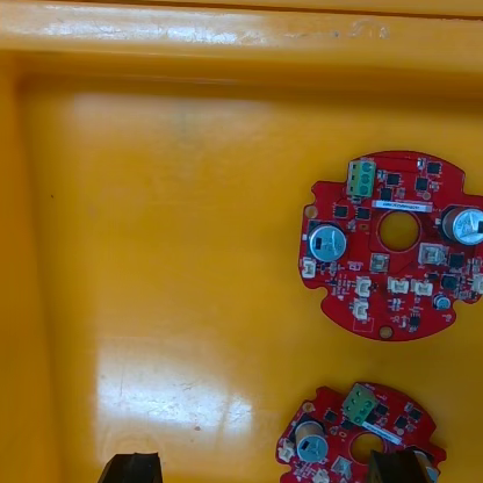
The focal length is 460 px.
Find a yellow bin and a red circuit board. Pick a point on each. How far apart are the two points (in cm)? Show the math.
Yellow bin: at (167, 112), depth ≈ 21.4 cm
Red circuit board: at (411, 184), depth ≈ 21.3 cm
Gap in the image plane ≈ 11.9 cm
Depth gap = 21.4 - 21.3 = 0.1 cm
Distance = √(gap in the image plane² + depth gap²) = √(11.9² + 0.1²) = 11.9 cm
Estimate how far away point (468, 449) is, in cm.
26.0
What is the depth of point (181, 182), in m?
0.223
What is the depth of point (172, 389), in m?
0.258
